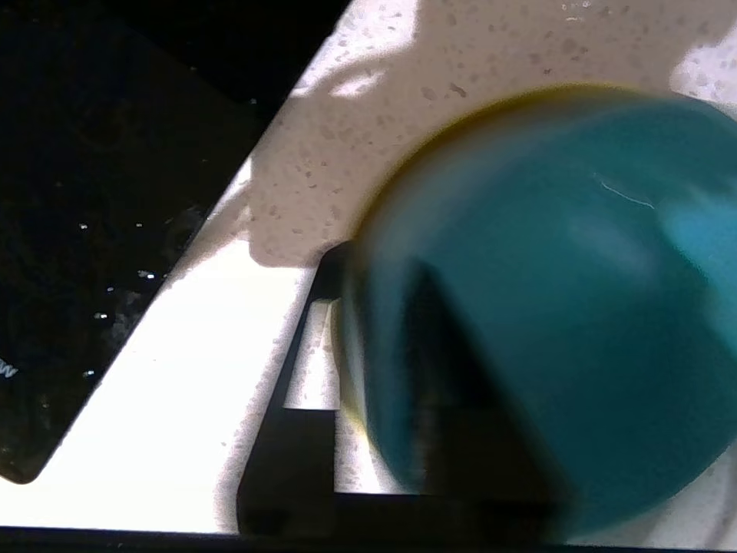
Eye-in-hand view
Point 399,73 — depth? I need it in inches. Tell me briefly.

Measured from the camera, point 399,73 is 6.6 inches away.

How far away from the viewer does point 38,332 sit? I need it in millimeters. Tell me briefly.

In this image, the depth of point 38,332 is roughly 174 millimeters.

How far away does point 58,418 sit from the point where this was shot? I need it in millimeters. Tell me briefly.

From where the picture was taken, point 58,418 is about 184 millimeters away.

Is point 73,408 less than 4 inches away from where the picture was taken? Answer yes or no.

No.

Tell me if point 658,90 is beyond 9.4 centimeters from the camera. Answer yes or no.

Yes.

